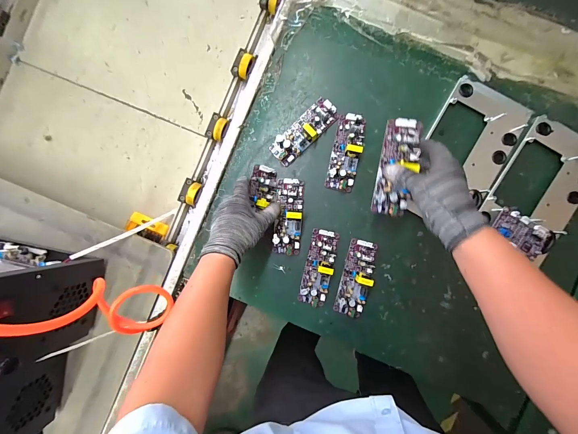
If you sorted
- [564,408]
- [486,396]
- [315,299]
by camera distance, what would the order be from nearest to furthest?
[564,408] < [315,299] < [486,396]

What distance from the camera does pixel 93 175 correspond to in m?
0.650

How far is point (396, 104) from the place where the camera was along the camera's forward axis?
1.785ft

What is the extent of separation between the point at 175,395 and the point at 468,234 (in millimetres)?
380

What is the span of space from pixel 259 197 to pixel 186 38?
0.427 meters

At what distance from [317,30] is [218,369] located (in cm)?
61.0

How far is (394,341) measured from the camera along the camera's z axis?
54.0cm

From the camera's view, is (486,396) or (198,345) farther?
(486,396)

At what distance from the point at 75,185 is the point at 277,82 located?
51.4 cm

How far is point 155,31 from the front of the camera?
646 mm

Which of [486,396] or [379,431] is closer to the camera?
[379,431]

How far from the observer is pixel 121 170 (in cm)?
64.5

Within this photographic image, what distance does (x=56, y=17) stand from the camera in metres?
0.651

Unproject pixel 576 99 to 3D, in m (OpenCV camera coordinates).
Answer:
(0.545, -0.223, 0.535)

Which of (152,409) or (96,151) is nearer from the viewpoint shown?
(152,409)

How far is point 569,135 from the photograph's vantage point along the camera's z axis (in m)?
0.520

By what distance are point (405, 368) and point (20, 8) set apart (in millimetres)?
1124

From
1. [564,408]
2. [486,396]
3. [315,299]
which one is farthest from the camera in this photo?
[486,396]

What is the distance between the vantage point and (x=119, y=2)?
2.134 ft

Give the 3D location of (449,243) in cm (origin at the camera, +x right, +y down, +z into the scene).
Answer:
(20.5, 3.3, 36.1)

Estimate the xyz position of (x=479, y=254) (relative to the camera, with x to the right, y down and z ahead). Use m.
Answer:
(0.221, 0.044, 0.326)

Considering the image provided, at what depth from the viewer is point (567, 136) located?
1.702 feet

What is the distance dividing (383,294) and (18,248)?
0.693m
